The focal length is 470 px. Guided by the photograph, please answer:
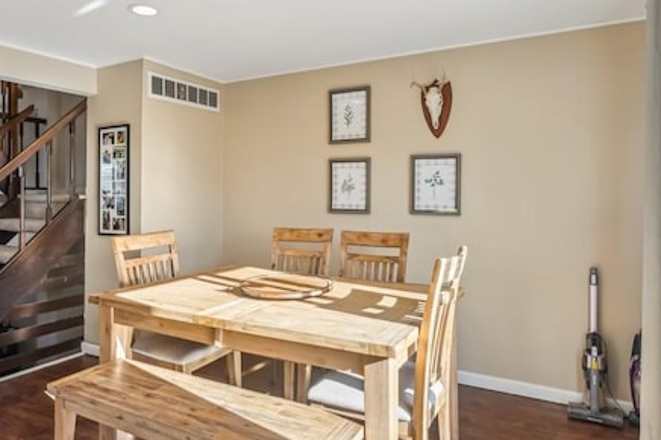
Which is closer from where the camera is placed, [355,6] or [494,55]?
[355,6]

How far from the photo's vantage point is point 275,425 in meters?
1.75

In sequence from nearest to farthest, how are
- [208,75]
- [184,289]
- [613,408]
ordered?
[184,289]
[613,408]
[208,75]

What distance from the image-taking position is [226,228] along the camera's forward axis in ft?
14.4

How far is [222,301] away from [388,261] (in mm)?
1140

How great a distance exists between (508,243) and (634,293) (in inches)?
29.5

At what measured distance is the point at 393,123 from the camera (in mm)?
3593

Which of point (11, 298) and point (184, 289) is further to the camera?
point (11, 298)

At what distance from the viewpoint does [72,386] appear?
2.02 meters

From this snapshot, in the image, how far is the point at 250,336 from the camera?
1.97m

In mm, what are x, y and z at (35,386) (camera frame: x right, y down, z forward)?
(-2048, 1143, 3246)

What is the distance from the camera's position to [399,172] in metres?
3.59

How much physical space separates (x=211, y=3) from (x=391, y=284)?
1.87 m

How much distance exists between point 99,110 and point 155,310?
239cm

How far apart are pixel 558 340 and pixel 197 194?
2979mm

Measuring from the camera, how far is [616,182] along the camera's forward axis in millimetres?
2961

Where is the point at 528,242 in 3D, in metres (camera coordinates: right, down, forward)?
(1.31, 0.14, 3.21)

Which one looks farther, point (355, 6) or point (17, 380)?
point (17, 380)

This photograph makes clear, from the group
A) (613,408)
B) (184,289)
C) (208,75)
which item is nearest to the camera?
(184,289)

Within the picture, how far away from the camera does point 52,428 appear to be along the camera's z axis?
2.68 meters

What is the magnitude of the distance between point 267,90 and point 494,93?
1.92 m

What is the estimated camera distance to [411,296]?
243cm

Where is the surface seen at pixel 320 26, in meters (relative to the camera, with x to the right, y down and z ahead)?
(-0.07, -1.23, 2.90)
